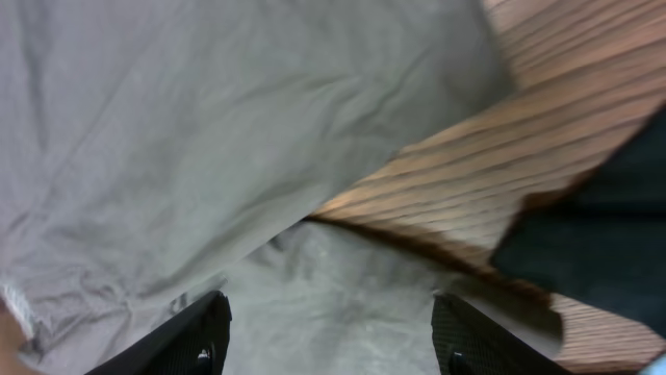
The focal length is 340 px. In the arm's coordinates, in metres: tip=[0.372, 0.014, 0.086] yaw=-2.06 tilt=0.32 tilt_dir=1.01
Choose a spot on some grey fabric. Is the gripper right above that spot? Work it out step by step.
Grey fabric: pixel (200, 113)
Spot straight below the gripper: (388, 185)
Offset right in the picture ≈ -0.118 m
Offset up in the picture ≈ 0.029 m
Picture right, in the arm's axes = (cos(yaw), sin(yaw)) = (cos(-2.06), sin(-2.06)) = (-0.470, -0.883)
Picture up, in the arm's axes = (-sin(yaw), cos(yaw)) = (0.883, -0.470)
Move = offset right × picture right + offset up × picture up = -0.118 × (-0.470, -0.883) + 0.029 × (0.883, -0.470) = (0.081, 0.091) m
New position = tip + move = (0.372, 0.014) + (0.081, 0.091) = (0.453, 0.105) m
Length of the move = √(0.081² + 0.091²) = 0.122 m
Lined up (within 0.02 m)? 0.122 ≥ 0.02, so no
